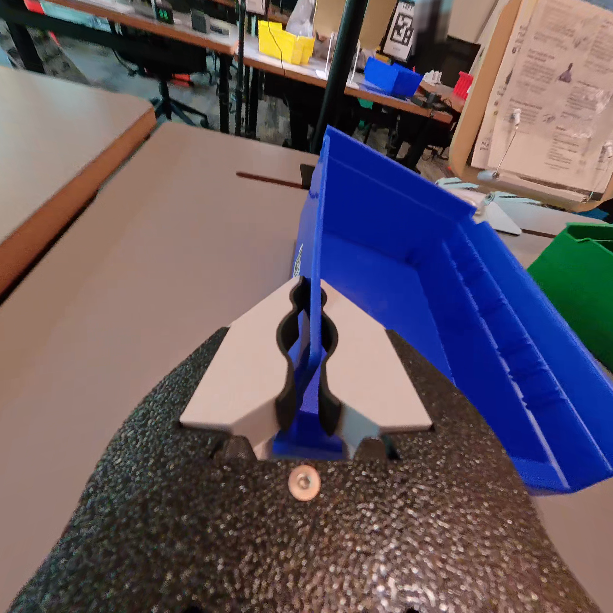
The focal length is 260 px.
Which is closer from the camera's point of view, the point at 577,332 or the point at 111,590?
the point at 111,590

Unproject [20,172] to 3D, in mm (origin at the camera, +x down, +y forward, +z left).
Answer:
(-146, 280, 311)

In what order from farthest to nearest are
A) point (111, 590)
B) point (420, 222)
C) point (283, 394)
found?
point (420, 222) > point (283, 394) > point (111, 590)

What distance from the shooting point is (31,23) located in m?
1.15

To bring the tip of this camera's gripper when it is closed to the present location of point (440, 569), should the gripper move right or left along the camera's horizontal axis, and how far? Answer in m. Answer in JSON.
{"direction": "right", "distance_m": 0.021}

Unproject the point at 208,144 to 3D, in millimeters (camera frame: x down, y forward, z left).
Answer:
(-307, 488, 186)

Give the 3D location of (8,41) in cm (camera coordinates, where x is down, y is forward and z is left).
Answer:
(-155.7, 150.8, 174.7)

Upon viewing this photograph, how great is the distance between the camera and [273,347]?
0.09 meters

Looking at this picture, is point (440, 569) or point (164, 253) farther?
point (164, 253)

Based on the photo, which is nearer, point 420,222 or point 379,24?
point 420,222

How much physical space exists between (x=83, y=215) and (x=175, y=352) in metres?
0.22

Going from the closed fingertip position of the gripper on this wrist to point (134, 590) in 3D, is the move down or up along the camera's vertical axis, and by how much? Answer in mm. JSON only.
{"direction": "down", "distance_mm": 56}

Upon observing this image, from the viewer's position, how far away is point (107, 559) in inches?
1.61

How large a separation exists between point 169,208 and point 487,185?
49.8 centimetres

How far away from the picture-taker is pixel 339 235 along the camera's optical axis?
345 millimetres

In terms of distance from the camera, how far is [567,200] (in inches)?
17.63

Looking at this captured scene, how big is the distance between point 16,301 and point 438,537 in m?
0.32

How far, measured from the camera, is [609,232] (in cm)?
37.4

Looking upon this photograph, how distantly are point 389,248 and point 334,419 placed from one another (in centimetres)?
32.8

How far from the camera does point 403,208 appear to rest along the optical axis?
0.32 m

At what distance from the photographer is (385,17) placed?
1.20m

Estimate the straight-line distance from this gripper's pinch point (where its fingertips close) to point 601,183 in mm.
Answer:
639

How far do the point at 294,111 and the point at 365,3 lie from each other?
1.33m

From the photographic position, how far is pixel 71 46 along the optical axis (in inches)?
115.16

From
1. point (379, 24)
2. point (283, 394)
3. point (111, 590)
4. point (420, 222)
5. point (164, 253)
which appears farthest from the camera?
point (379, 24)

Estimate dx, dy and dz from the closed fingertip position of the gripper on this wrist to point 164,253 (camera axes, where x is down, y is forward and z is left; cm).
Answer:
(-4.5, 13.4, 15.9)

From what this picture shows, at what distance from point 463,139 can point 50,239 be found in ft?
1.84
